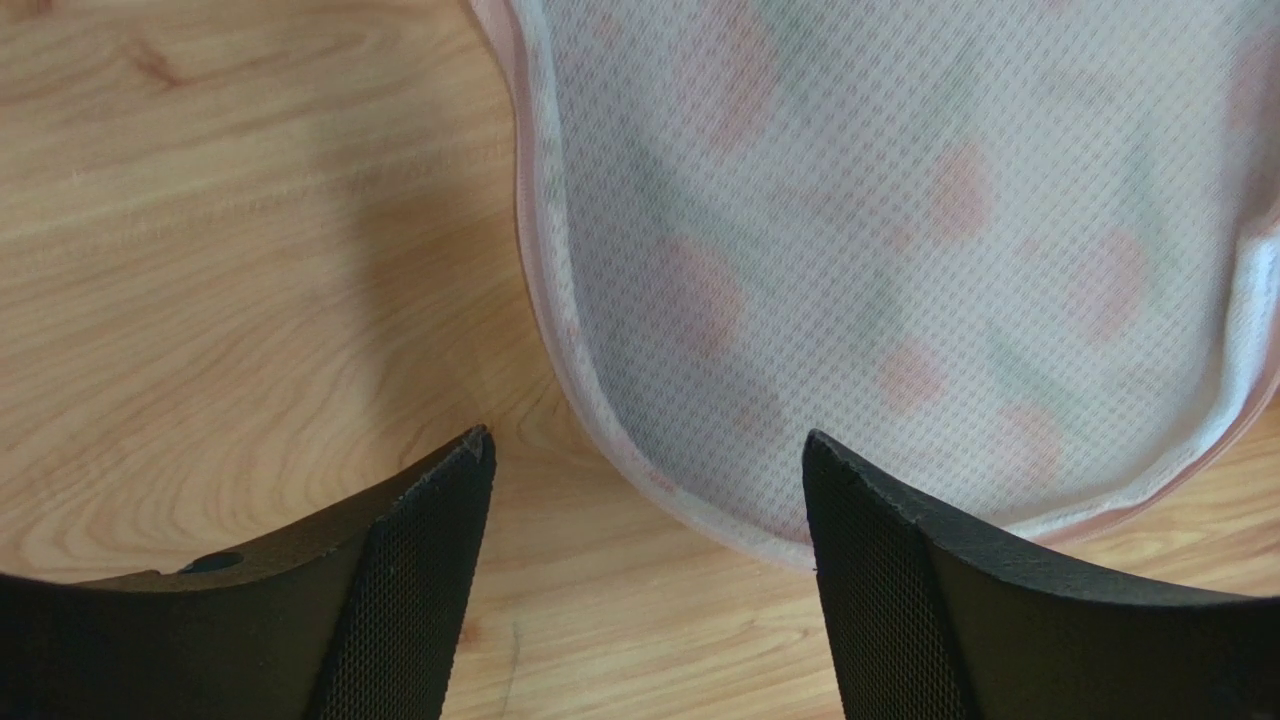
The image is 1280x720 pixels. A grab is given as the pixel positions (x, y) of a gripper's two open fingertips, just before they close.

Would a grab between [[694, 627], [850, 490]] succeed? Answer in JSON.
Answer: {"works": false, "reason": "off_balance"}

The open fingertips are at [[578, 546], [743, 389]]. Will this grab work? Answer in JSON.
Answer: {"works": true}

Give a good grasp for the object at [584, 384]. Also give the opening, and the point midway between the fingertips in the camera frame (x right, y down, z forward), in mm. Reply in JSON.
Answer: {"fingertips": [[576, 517], [732, 418]], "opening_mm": 46, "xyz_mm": [1, 25, 159]}

